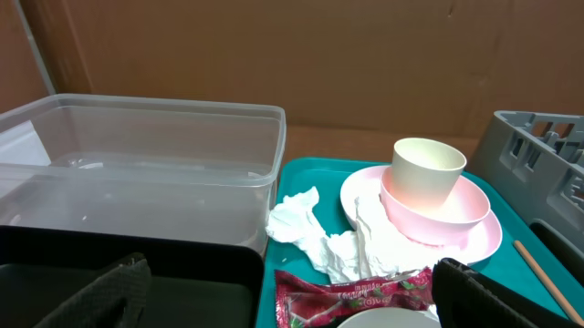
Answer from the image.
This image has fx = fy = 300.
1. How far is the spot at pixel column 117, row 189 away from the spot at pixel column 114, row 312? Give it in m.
0.22 m
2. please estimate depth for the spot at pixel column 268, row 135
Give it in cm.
41 cm
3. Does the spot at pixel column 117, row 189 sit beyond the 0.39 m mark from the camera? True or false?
False
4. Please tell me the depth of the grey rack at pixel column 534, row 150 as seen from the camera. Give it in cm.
37 cm
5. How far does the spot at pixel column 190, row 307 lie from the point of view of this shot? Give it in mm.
255 mm
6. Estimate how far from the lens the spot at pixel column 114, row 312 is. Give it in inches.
3 in
